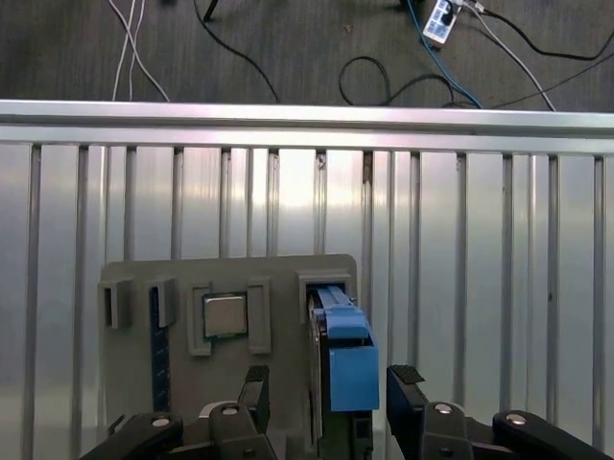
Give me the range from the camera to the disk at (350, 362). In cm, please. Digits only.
15.9

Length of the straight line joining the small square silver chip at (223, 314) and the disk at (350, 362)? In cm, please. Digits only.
16.2

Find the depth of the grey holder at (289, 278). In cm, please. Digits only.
30.8

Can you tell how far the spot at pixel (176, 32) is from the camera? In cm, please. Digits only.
116.4

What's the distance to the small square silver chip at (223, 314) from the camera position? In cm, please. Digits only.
29.8

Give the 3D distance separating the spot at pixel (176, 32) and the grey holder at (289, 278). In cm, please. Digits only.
114.7

